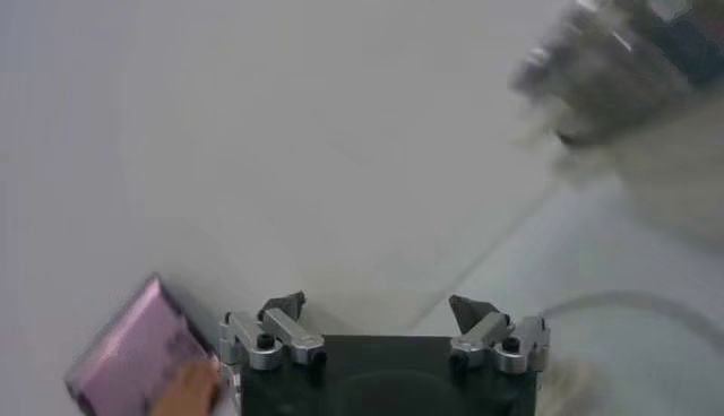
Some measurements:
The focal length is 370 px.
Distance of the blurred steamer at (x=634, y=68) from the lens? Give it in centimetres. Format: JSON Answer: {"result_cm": 24.2}
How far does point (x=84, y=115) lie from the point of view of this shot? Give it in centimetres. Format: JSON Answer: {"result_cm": 76.0}
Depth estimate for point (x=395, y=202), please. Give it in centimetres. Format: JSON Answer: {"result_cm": 70.7}
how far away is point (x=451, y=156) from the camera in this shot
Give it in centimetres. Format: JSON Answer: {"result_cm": 68.2}
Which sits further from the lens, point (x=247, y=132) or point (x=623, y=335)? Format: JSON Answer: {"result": "point (x=247, y=132)"}
